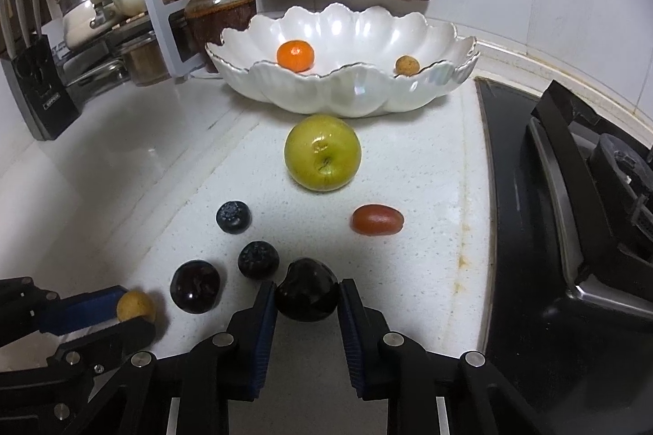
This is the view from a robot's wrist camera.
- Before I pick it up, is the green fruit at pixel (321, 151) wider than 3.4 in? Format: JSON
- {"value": false}
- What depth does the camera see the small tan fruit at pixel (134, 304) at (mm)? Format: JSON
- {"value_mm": 116}
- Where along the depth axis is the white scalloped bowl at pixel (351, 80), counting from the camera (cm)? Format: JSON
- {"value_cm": 16.2}
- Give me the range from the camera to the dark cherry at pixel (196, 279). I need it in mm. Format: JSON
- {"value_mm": 128}
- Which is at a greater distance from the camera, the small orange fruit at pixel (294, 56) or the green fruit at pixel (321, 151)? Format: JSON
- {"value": "small orange fruit"}
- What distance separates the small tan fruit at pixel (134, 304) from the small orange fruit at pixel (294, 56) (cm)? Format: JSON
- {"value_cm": 28.5}
